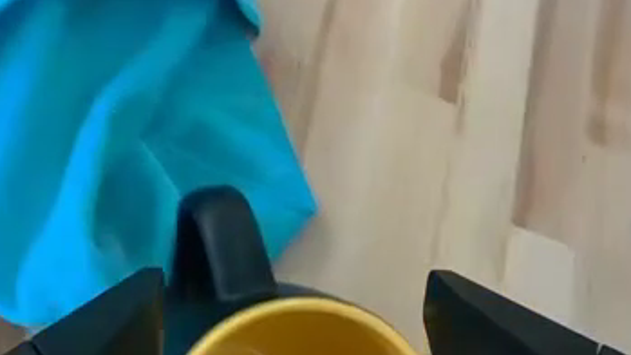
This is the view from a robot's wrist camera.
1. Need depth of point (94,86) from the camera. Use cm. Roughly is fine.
Looks like 23 cm.
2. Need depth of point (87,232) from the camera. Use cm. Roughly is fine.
Looks like 21 cm.
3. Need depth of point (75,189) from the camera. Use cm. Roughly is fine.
Looks like 21 cm.
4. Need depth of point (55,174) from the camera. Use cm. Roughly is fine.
Looks like 22 cm.
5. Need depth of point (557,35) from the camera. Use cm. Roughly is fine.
Looks like 40 cm.
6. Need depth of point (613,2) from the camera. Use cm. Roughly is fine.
Looks like 43 cm.
